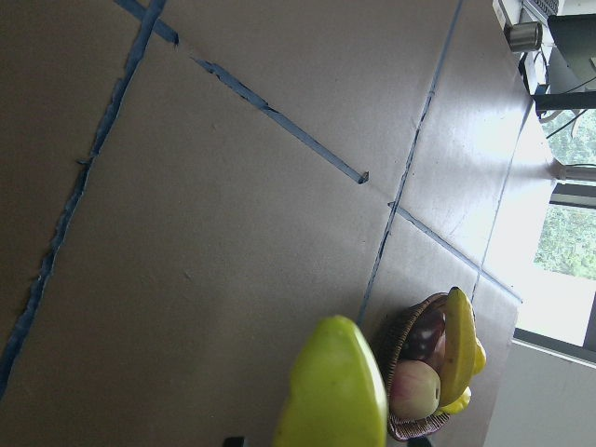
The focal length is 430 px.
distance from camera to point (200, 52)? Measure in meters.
0.336 meters.
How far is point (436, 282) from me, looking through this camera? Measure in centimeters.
73.8 centimeters.
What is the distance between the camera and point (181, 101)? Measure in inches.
13.0 inches.
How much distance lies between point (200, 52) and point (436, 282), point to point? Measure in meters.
0.558 meters.
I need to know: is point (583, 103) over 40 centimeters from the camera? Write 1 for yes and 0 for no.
1
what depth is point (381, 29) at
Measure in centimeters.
50.5 centimeters.
